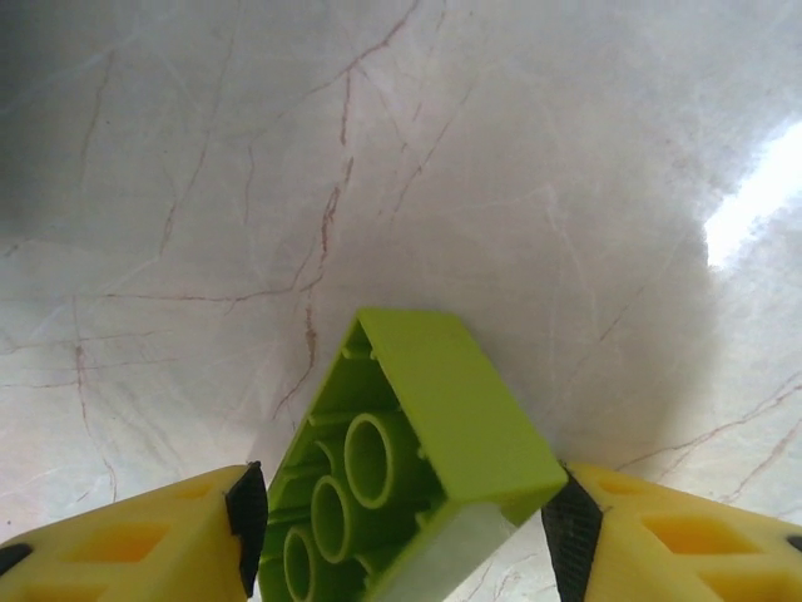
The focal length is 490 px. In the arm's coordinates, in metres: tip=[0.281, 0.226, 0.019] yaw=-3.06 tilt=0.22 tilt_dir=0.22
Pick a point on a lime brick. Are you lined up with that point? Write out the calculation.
Lime brick: at (426, 453)
Where the gripper would land: (403, 488)
Offset right in the picture ≈ 0.007 m
Offset up in the picture ≈ 0.029 m
Picture right, in the arm's axes = (cos(yaw), sin(yaw)) = (cos(-3.06), sin(-3.06)) = (-0.997, -0.082)
Picture up, in the arm's axes = (-sin(yaw), cos(yaw)) = (0.082, -0.997)
Move = offset right × picture right + offset up × picture up = 0.007 × (-0.997, -0.082) + 0.029 × (0.082, -0.997) = (-0.005, -0.029) m
Goal = tip + move = (0.281, 0.226) + (-0.005, -0.029) = (0.276, 0.197) m
Distance to move = √((-0.005)² + (-0.029)²) = 0.029 m
Lined up (within 0.02 m)? 0.029 ≥ 0.02, so no
